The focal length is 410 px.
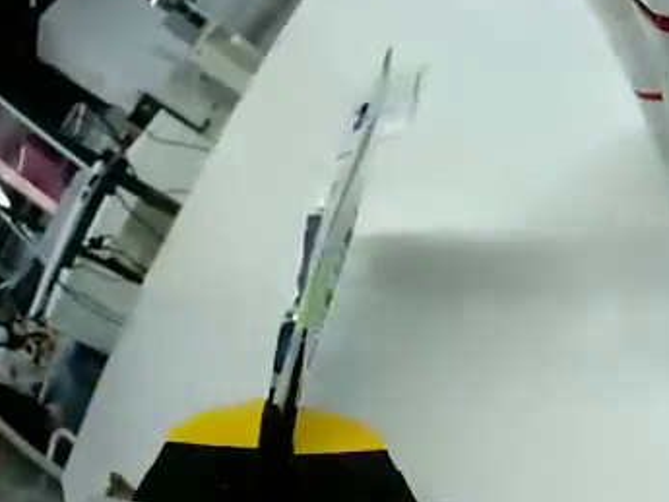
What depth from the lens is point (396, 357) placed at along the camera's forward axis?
0.164 m

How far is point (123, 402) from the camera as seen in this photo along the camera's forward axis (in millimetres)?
361

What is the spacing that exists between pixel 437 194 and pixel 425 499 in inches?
5.24

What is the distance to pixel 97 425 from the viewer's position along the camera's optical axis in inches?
15.14

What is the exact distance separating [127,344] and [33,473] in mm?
383

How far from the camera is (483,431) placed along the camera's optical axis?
120mm

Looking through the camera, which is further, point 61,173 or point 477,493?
point 61,173

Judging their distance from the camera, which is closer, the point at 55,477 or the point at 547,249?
the point at 547,249

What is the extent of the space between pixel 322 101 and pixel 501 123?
0.210m

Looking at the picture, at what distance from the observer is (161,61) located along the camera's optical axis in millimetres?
3663

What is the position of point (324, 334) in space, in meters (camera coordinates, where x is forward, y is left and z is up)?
(0.203, 0.004, -0.042)

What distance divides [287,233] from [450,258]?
141 mm

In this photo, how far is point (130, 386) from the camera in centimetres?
36.5

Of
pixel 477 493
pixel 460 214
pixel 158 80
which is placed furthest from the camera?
pixel 158 80

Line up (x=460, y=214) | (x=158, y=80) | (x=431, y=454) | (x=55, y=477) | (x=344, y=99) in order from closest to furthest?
(x=431, y=454) < (x=460, y=214) < (x=344, y=99) < (x=55, y=477) < (x=158, y=80)

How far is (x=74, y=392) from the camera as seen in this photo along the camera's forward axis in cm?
131.4

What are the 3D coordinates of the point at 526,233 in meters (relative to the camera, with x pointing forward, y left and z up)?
(0.145, -0.074, 0.005)

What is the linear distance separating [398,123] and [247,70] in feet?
10.598

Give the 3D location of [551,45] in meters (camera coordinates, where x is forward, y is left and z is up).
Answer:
(0.171, -0.116, 0.101)

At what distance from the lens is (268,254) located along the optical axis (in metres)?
0.288

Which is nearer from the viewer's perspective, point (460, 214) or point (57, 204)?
point (460, 214)

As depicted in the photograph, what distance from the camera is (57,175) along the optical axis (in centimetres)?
57.1

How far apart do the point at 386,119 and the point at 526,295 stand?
164mm
